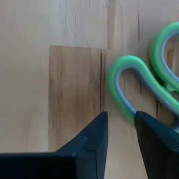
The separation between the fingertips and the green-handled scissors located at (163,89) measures 33 mm.
